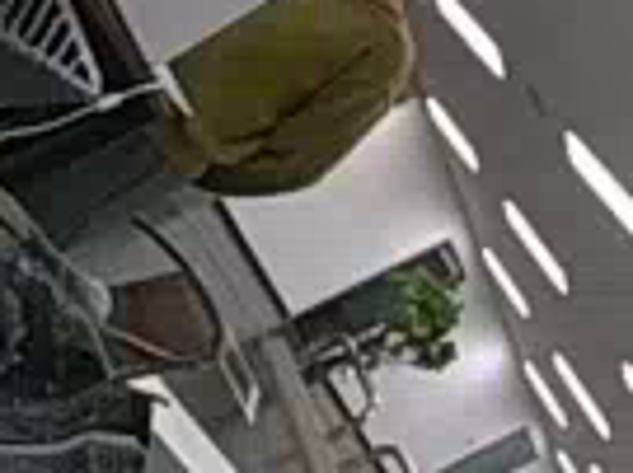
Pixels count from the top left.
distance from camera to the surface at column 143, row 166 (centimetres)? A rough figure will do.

165 centimetres

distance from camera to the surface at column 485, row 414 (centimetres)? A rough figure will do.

820 centimetres

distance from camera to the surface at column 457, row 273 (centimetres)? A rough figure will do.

846 centimetres

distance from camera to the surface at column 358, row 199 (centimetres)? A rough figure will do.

874 centimetres

